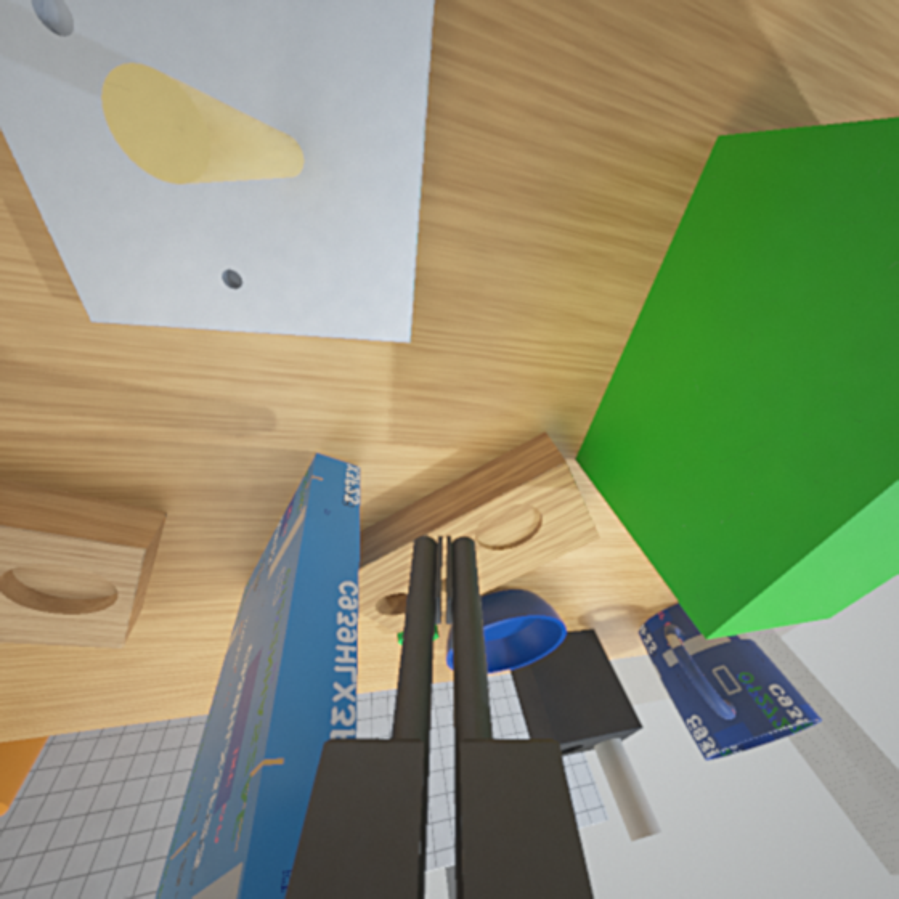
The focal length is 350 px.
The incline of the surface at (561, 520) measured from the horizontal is 0 deg.
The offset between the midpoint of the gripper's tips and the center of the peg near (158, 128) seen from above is 10.0 cm.
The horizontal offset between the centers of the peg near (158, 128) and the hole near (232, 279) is 3.3 cm.
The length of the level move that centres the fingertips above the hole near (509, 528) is 5.6 cm.
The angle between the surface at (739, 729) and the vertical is 0 deg.
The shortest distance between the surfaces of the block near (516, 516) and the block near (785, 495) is 0.7 cm.
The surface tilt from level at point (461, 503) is 90 deg.
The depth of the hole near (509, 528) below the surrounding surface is 0.3 cm.
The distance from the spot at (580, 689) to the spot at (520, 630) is 6.3 cm.
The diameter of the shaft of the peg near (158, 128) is 0.8 cm.
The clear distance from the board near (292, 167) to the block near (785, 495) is 8.9 cm.
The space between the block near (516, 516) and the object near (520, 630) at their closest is 3.5 cm.
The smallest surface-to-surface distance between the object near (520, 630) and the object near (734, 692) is 9.2 cm.
